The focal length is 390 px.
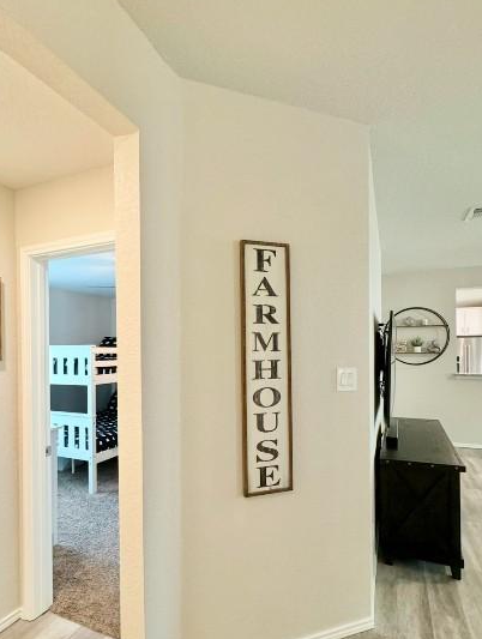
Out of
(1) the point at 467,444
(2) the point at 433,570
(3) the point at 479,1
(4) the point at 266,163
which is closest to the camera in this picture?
(3) the point at 479,1

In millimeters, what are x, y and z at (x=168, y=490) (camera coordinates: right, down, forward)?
(-280, 663, 1433)

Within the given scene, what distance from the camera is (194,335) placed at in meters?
1.57

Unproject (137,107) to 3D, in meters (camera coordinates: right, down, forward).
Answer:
(-0.35, -0.69, 1.35)

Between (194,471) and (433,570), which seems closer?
(194,471)

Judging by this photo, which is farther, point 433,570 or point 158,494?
point 433,570

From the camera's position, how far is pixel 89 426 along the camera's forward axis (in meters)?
3.96

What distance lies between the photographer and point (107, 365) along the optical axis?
444cm

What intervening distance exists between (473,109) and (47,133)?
1885 mm

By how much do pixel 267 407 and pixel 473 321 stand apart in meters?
5.33

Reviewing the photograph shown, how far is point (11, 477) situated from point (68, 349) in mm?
2552

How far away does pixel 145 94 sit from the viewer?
4.62 feet

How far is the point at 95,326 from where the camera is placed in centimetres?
672

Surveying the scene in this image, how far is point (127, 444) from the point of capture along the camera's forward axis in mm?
1310

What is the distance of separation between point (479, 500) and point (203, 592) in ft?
10.5

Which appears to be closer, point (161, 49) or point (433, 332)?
point (161, 49)

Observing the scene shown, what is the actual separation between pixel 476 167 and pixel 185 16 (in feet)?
6.53

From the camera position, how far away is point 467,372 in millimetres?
5576

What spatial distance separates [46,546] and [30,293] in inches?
54.9

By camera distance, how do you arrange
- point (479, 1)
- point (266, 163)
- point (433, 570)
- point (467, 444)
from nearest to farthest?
point (479, 1)
point (266, 163)
point (433, 570)
point (467, 444)

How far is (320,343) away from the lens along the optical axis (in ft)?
5.95

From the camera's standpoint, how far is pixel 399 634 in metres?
1.82

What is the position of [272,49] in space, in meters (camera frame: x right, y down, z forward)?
(0.11, -0.96, 1.50)
